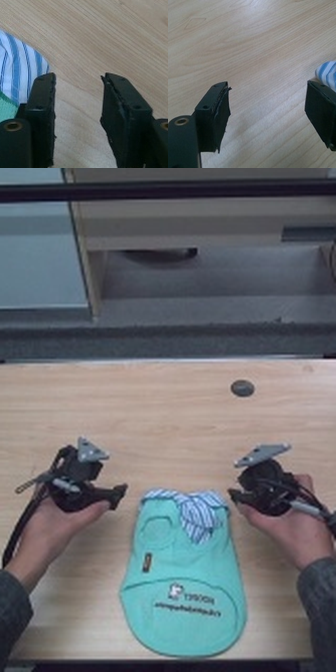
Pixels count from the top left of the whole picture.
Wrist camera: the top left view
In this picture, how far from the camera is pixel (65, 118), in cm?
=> 14.3
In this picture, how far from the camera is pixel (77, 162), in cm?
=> 13.4
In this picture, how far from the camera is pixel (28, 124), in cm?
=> 7.0
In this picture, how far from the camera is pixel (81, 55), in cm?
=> 16.0
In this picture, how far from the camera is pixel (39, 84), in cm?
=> 9.0
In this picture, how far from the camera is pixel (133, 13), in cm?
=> 18.2
